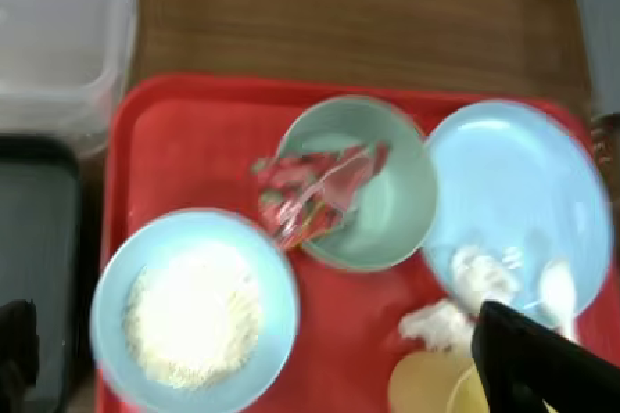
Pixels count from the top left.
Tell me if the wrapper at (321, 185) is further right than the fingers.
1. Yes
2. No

1

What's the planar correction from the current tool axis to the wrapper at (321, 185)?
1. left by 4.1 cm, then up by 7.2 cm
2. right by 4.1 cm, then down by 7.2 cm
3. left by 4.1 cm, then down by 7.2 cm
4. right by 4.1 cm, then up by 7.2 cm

2

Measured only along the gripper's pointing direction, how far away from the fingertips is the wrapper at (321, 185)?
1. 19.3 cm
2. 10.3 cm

1

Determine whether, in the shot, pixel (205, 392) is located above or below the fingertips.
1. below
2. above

1

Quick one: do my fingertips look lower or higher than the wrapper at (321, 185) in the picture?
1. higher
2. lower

2

